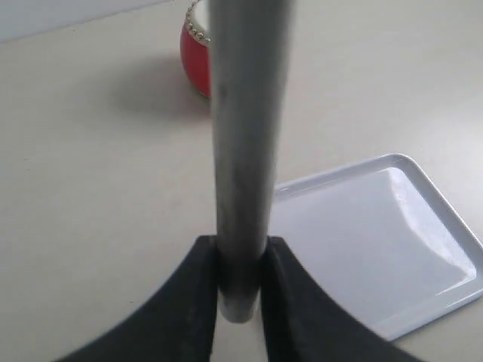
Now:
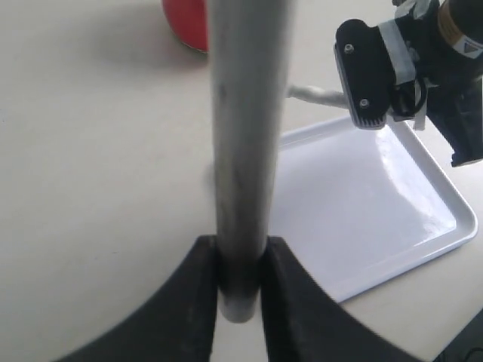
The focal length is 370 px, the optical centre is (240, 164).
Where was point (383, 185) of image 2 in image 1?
[399, 231]
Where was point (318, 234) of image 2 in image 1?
[336, 284]
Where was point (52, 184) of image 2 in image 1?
[71, 233]
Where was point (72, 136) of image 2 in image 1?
[92, 185]
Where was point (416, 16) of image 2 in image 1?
moved
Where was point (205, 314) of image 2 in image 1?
on the gripper
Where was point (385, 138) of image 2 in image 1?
[400, 184]
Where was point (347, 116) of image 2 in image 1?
[359, 162]
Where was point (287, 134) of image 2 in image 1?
[300, 180]
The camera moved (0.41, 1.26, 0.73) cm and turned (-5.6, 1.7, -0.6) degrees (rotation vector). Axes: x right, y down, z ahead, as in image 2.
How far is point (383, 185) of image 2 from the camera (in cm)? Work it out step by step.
Match in image 1: (399, 231)
Lens distortion: small
Without the rotation = (399, 231) rotated by (5.6, -1.7, 0.6) degrees = (384, 195)
Shift in y = 195 - 185 = 10 px
Pixels from centre = 195 - 164 = 31 px
Depth = (focal length · move down - pixels from centre · move ahead) / shift = (370 · 1.26 - 31 · 0.73) / 10 = (466.2 - 22.63) / 10 = 443.57 / 10 = 44.4 cm
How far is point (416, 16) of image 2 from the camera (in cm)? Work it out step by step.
Match in image 1: it moved, so can't triangulate
Depth ≈ 27.0 cm
